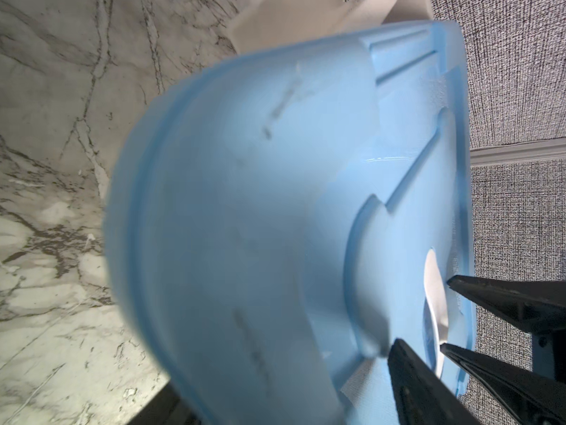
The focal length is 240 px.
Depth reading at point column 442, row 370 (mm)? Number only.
166

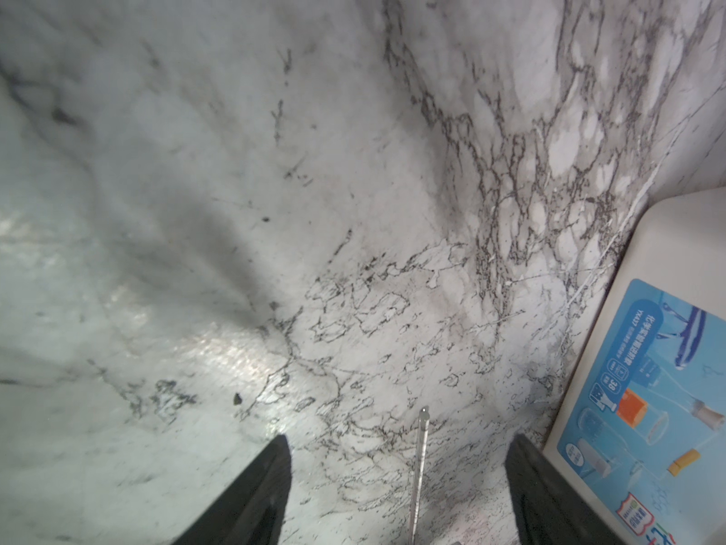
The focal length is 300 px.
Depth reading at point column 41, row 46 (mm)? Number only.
70

